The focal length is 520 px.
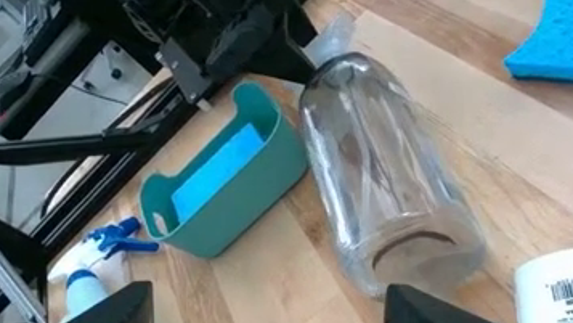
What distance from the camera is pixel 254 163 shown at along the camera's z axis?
413 millimetres

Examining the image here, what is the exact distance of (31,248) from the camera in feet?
2.139

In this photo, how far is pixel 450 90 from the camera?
41.4 centimetres

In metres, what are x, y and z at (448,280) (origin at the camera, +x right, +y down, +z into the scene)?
(0.094, 0.070, 0.315)

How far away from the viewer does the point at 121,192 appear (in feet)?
2.130

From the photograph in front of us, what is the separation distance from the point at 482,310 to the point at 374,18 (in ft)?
1.037

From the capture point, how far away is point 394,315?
0.101m

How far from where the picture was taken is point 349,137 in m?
0.349

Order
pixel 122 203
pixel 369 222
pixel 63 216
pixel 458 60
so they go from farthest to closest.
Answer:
pixel 63 216, pixel 122 203, pixel 458 60, pixel 369 222

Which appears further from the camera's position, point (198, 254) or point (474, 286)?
point (198, 254)

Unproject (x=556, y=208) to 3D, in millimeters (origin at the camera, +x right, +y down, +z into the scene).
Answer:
(151, 27, 313)

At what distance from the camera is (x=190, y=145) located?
0.606m

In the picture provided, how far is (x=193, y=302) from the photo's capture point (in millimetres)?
447

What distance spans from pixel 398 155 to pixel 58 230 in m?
0.516

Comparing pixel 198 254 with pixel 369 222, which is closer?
pixel 369 222

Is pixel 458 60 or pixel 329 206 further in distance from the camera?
pixel 458 60

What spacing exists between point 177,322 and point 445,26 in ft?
1.104

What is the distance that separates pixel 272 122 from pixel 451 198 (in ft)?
0.766

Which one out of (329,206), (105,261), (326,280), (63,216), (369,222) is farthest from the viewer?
(63,216)

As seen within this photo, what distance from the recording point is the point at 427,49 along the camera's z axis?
45.5cm

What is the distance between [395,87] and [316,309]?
0.163 meters

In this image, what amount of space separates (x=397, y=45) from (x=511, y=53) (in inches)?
4.86

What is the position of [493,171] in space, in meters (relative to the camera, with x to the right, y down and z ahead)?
(0.130, 0.007, 0.350)
